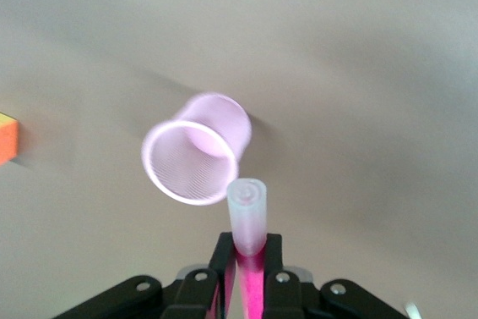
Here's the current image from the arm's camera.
If a line-scan sensor read this frame column by column starting from the left edge, which would it capture first, the colourful puzzle cube seen at (8, 125) or the pink cup seen at (193, 151)?
Answer: The colourful puzzle cube.
Suppose the colourful puzzle cube seen at (8, 125) and the pink marker seen at (246, 198) swapped spots. In the image, which side of the pink marker seen at (246, 198) would the colourful puzzle cube seen at (8, 125) then be on: right or left?
Answer: Right.
